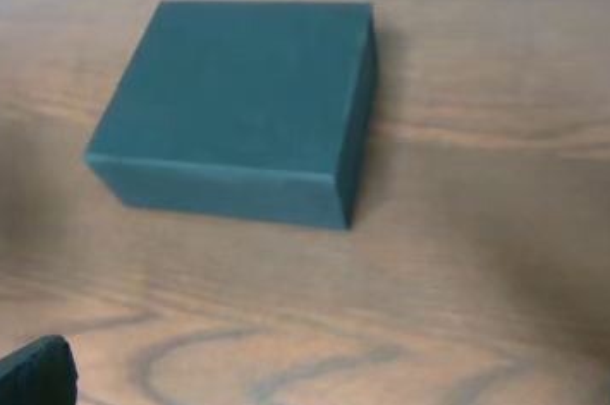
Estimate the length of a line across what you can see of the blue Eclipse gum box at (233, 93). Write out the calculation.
Actual size ≈ 18.9 cm
Edge pixels: (220, 213), (243, 2)
Size in pixels = √((243 - 220)² + (213 - 2)²) = 212 px
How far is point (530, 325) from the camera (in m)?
0.40
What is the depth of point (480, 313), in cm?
41.0
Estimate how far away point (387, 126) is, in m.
0.51
